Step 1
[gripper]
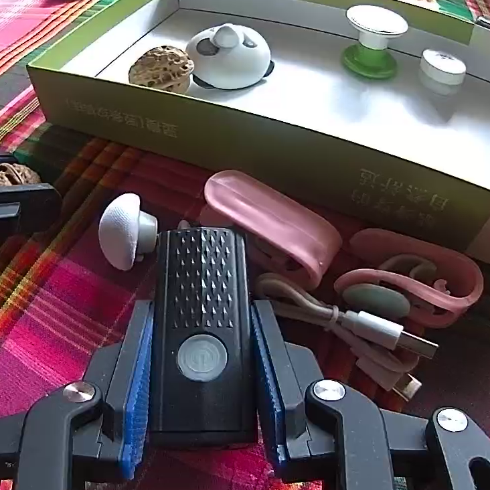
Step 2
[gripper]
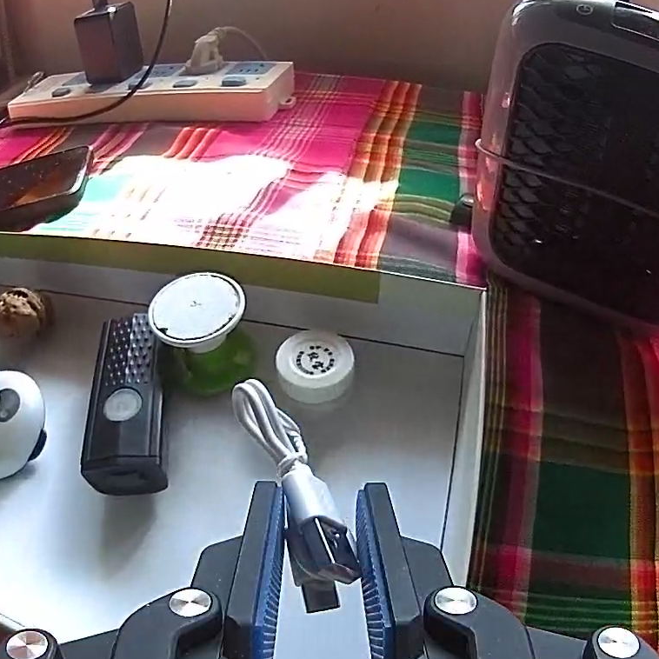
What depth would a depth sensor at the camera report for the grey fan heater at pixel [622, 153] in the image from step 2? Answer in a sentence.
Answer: Its depth is about 15.6 centimetres.
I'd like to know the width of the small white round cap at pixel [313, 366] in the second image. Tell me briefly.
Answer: Just about 2.6 centimetres.
